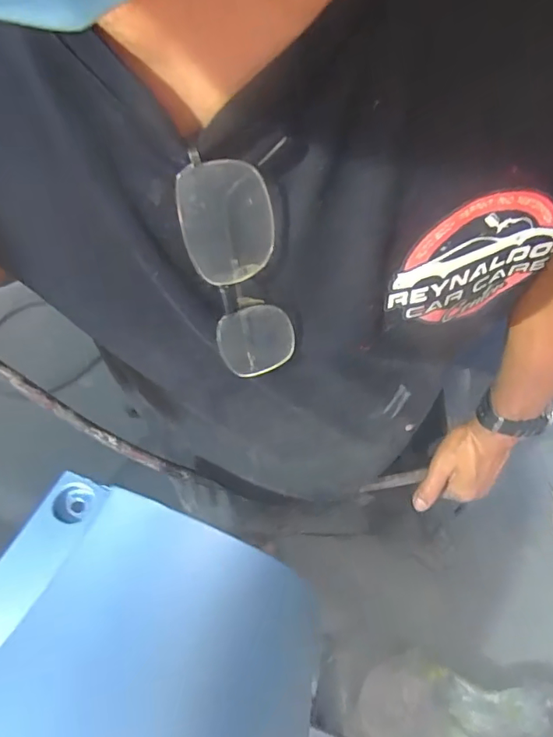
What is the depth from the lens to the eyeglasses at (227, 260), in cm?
22.4
